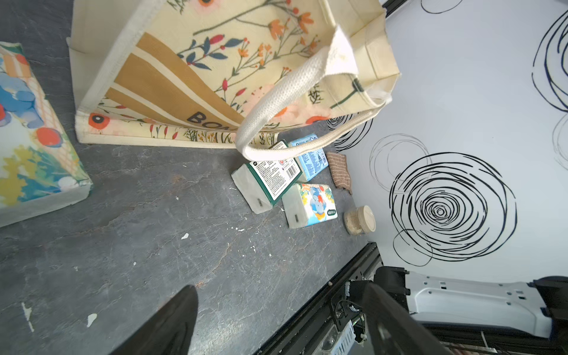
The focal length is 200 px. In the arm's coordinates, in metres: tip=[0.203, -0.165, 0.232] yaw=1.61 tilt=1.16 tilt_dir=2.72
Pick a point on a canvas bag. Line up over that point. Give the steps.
Canvas bag: pixel (180, 67)
Spot straight below the gripper: (144, 294)
Gap right in the image ≈ -0.063 m (measured parallel to the ground, though from here the point appears right of the landing spot)
Gap up in the image ≈ 0.160 m
Image right, in the arm's axes = (cos(yaw), sin(yaw)) = (cos(1.61), sin(1.61)) = (-0.039, 0.999)
Image up, in the arm's axes = (-sin(yaw), cos(yaw)) = (-0.999, -0.039)
Move = gap right × image right + gap up × image up = -0.063 × (-0.039, 0.999) + 0.160 × (-0.999, -0.039) = (-0.157, -0.069) m
Goal = tip + move = (0.203, -0.165) + (-0.157, -0.069) = (0.046, -0.234) m
Distance to move = √((-0.157)² + (-0.069)²) = 0.171 m
Already lined up (within 0.02 m)? 0.171 ≥ 0.02, so no
